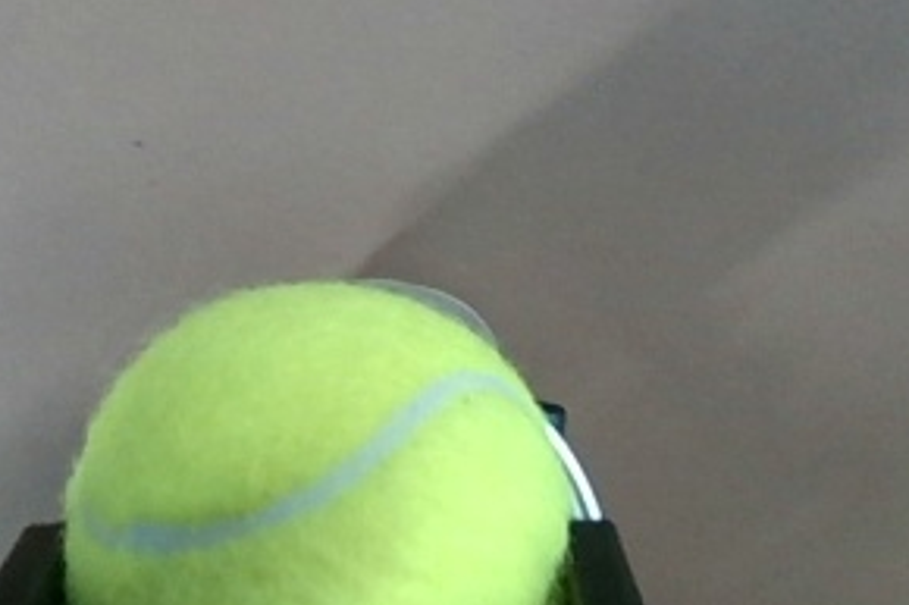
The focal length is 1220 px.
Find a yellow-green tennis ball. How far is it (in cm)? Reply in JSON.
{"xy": [318, 499], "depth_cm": 13.0}
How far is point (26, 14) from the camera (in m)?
0.375
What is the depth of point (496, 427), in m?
0.143
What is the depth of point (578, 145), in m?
0.381
